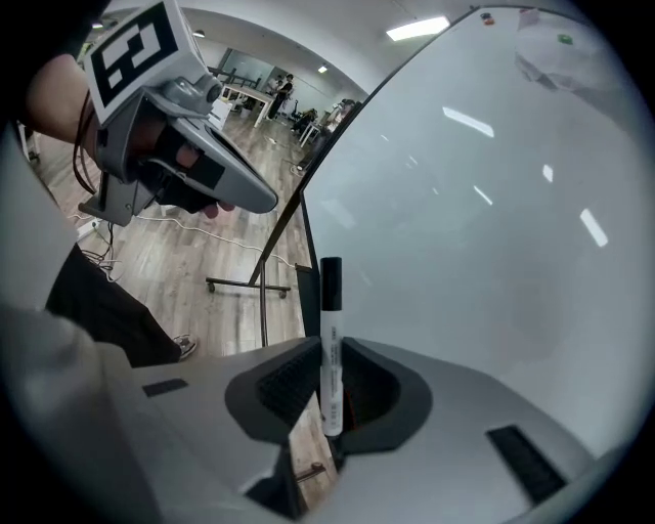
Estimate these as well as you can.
(1) How much distance separates the camera from the whiteboard marker at 331,307? I need it in m.
Solution: Somewhere near 0.114 m.
(2) From the camera, how far is pixel 380,212? I need it in m.
Solution: Approximately 0.220 m.
(3) i need the depth for pixel 210,226
I need it in m.
Solution: 1.091 m.
(4) How much farther away does pixel 369,310 sit than pixel 310,355? I need it in m.
Solution: It's 0.111 m deeper.
(5) What's the range from the camera to pixel 384,300? I need it in m.
Solution: It's about 0.191 m away.
